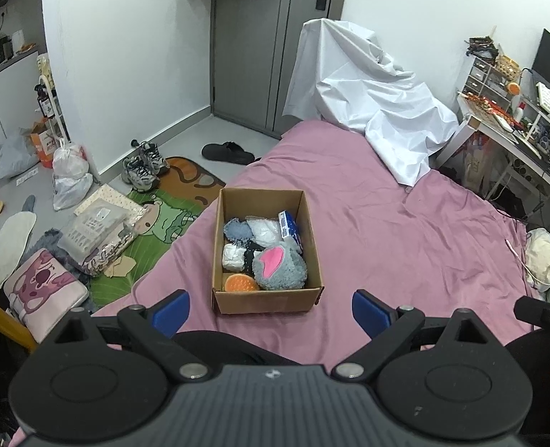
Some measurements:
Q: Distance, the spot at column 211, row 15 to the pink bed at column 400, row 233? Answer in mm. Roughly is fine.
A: 1552 mm
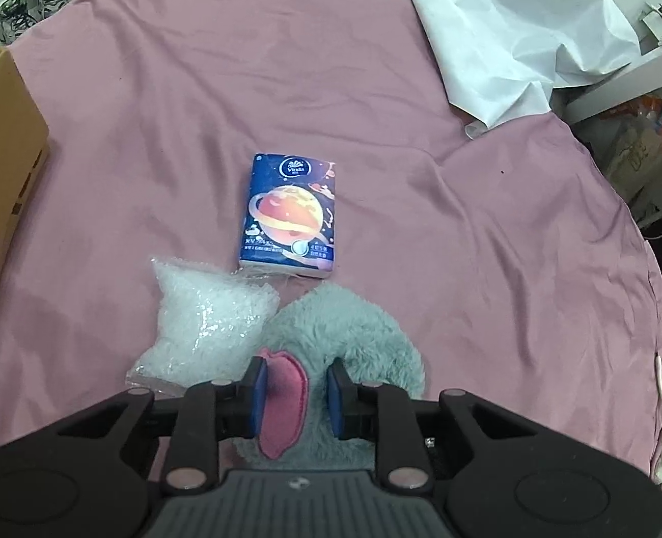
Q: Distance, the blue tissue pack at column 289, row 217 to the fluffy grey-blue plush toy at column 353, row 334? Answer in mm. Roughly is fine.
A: 85 mm
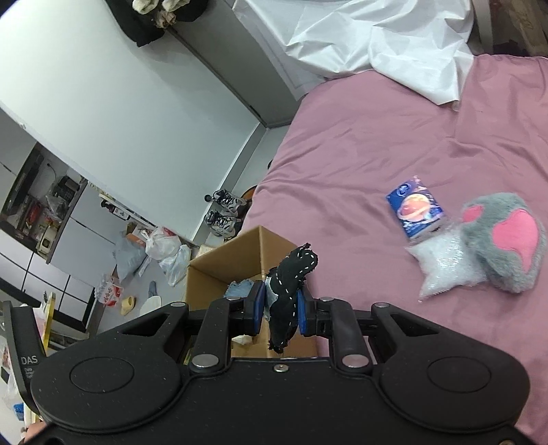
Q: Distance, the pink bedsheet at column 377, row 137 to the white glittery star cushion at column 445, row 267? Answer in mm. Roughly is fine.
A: 255 mm
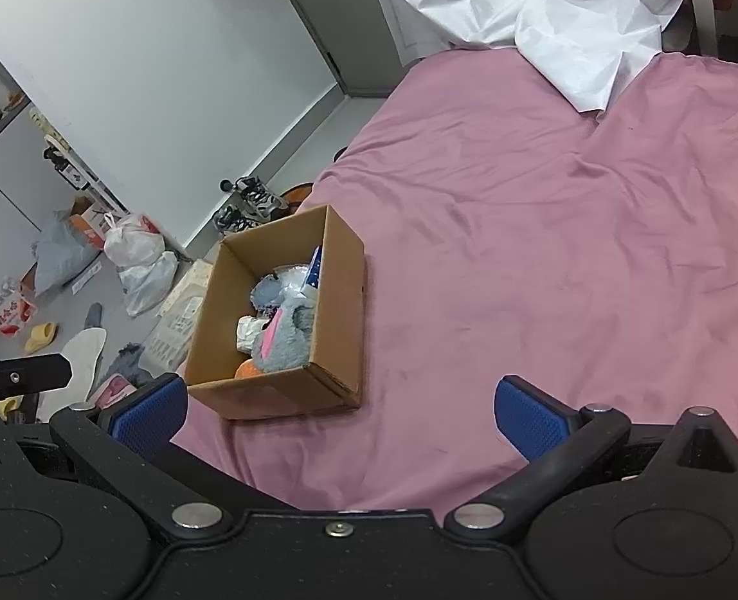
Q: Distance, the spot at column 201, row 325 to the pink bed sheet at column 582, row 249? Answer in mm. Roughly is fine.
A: 395 mm
